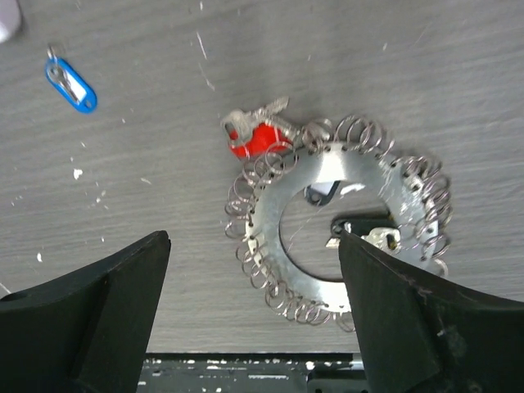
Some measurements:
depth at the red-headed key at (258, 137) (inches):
9.3
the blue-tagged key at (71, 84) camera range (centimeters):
24.8
